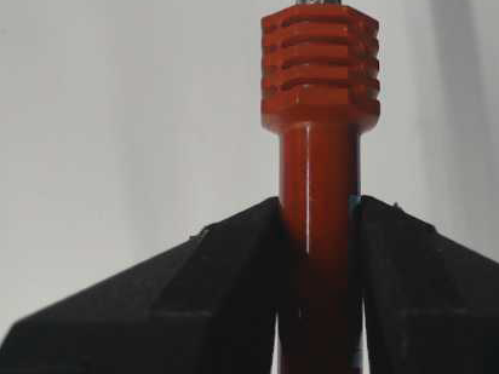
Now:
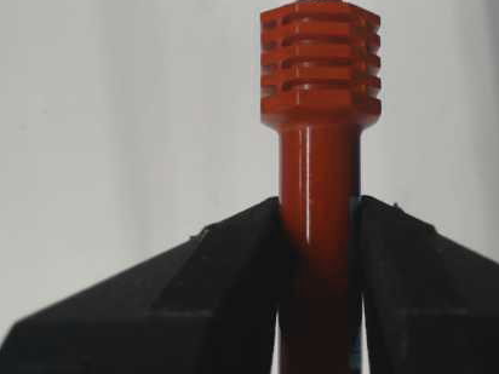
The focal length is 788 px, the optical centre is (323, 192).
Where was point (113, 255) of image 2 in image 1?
[86, 197]
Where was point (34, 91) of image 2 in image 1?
out of view
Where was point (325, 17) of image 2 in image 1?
moved
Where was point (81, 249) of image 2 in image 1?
[51, 191]
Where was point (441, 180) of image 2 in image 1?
[452, 108]
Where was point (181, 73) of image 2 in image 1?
out of view
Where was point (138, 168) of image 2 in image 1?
[111, 99]
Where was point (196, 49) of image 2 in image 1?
out of view
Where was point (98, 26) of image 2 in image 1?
out of view
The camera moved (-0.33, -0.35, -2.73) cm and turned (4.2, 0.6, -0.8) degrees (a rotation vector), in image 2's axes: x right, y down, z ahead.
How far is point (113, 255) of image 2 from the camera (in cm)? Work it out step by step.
Same point in image 1: (86, 197)
Lens distortion: small
Corrected for the turn = (86, 197) rotated by (-4.2, -0.6, 0.8) degrees = (76, 252)
Disparity in x = 76 - 113 = -37 px
Pixels from centre = 76 - 323 = -247 px
Depth = (focal length * move right - pixels from centre * move ahead) / disparity = (788 * (-0.33) - (-247) * (-2.73)) / (-37) = (-260.04 - 674.31) / (-37) = -934.35 / (-37) = 25.3 cm
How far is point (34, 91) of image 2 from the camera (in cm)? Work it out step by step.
Same point in image 1: out of view, so can't triangulate
Depth ~ 25.2 cm
